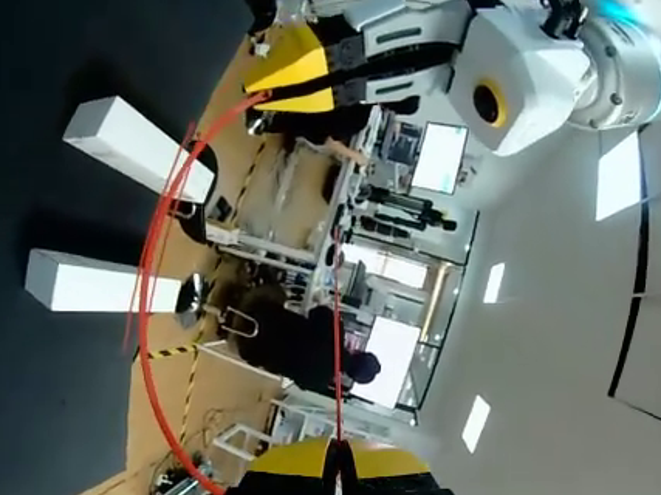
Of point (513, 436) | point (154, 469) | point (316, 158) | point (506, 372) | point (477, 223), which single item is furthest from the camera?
point (477, 223)

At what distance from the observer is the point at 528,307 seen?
299.1 centimetres

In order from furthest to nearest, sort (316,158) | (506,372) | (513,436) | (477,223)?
(477,223) → (316,158) → (506,372) → (513,436)

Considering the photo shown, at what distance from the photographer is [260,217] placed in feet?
8.84

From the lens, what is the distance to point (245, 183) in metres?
2.31

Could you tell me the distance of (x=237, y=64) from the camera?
5.731 feet

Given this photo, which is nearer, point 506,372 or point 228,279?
point 228,279

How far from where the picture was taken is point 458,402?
4.04m

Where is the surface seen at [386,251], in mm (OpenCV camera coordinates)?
(1033, 62, 6029)

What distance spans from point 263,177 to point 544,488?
10.294 feet

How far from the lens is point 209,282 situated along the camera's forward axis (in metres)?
2.21

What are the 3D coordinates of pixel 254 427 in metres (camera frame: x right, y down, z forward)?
(-1.012, 2.299, 3.683)

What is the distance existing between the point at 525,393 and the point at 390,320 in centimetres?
152.3

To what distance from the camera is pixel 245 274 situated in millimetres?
2729

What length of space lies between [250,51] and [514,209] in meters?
4.29

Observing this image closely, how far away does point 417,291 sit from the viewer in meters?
5.82

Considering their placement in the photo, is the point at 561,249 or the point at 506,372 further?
the point at 506,372

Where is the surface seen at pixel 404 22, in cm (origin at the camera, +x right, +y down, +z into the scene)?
(3.7, -12.0, 13.9)

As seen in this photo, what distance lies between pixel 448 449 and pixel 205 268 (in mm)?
3853

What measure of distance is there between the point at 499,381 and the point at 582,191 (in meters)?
2.21

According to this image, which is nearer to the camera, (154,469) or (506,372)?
(154,469)

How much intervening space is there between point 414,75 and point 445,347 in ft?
19.98

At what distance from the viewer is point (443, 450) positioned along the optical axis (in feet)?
12.24
